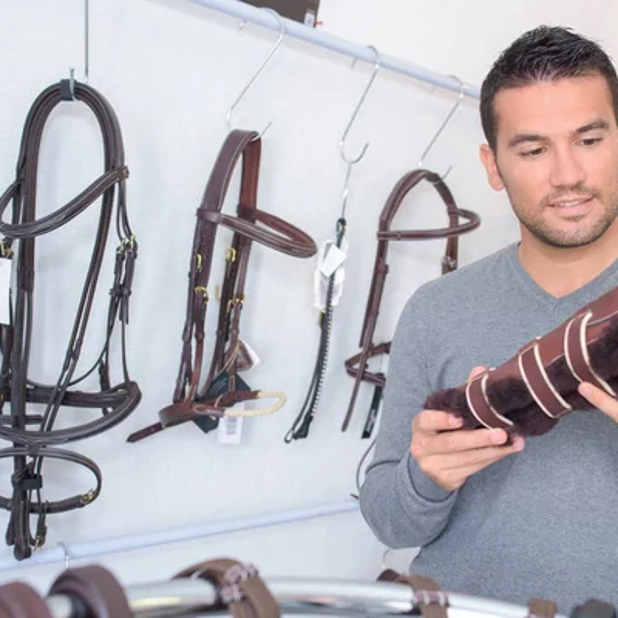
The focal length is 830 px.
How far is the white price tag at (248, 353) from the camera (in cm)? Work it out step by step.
Endpoints: (241, 339), (241, 372)
Actual size ≈ 5.3 cm
Size in pixels = 372 - 339 = 33 px
Distance from the camera = focal length · actual size / size in pixels = 830 · 5.3 / 33 = 133.3 cm
